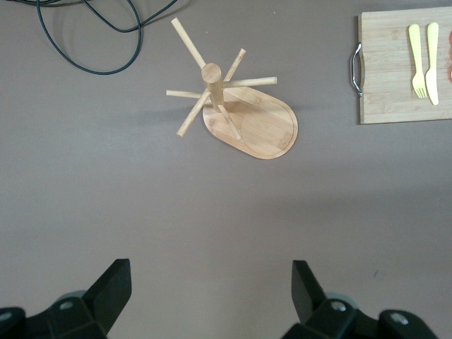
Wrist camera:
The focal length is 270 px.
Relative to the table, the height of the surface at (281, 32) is 0.0 inches.
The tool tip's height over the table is 18.4 inches.
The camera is 24.7 inches above the table.
